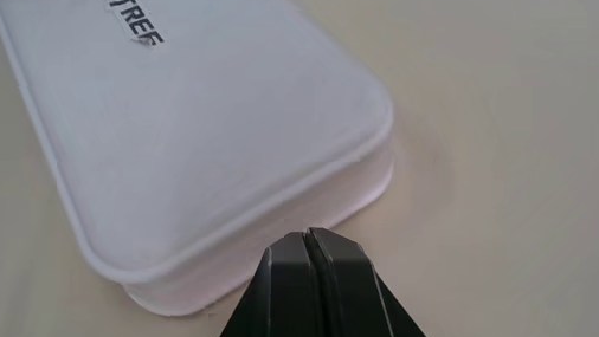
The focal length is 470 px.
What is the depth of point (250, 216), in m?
0.104
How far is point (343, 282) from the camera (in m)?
0.068
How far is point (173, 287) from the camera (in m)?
0.108
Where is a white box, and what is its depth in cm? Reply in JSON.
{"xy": [206, 124], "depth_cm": 11.8}
